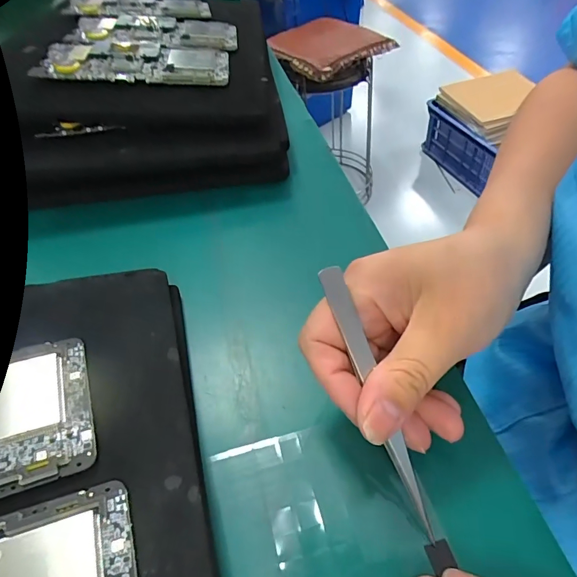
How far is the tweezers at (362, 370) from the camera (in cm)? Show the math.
Edges: (329, 267), (430, 540)
Actual span across the line of sight ≈ 12.7 cm
Apparent span = √((430 − 329)² + (540 − 267)²) = 291 px
Focal length ≈ 420 px
Distance from the camera = focal length × actual span ÷ apparent span = 420 × 12.7 ÷ 291 = 18.3 cm
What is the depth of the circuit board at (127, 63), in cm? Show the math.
Edges: (32, 67), (229, 78)
Actual span across the line of sight ≈ 16.9 cm
Apparent span = √((229 − 32)² + (78 − 67)²) = 197 px
Distance from the camera = focal length × actual span ÷ apparent span = 420 × 16.9 ÷ 197 = 36.0 cm
